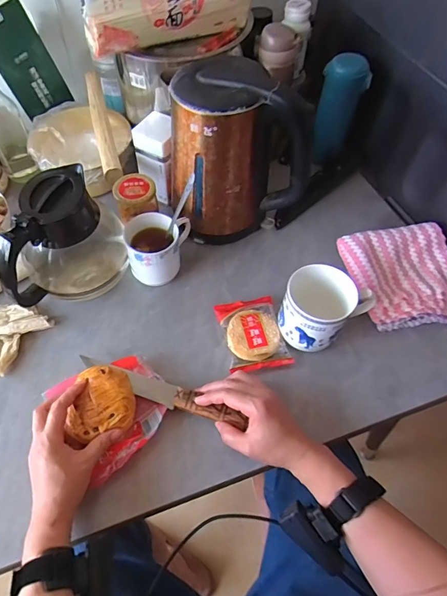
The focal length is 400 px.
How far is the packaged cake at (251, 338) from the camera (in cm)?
57.2
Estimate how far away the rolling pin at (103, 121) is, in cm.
68.3
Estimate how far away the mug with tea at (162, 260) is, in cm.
60.3
